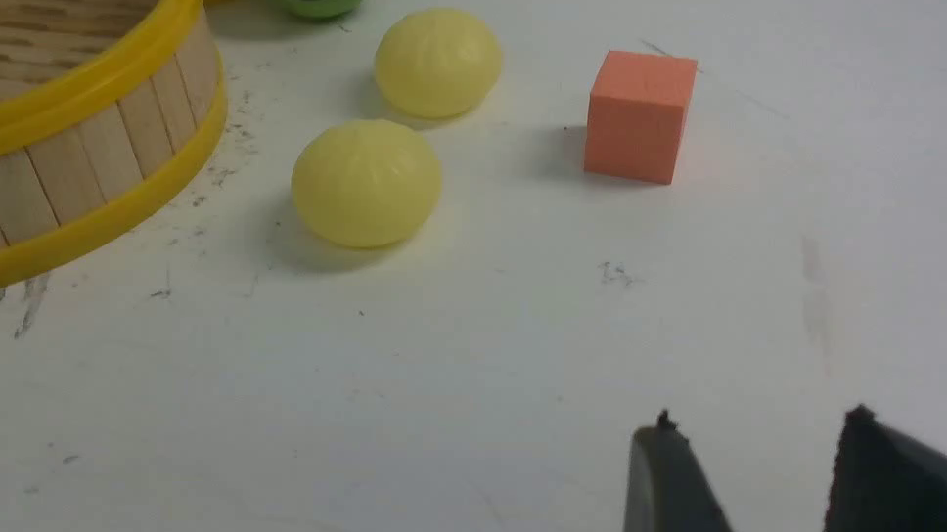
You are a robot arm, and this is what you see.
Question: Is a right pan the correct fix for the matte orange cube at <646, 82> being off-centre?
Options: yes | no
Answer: yes

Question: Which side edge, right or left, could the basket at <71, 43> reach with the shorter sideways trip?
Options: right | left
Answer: left

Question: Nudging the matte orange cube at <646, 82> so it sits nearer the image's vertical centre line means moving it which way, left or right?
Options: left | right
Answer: left

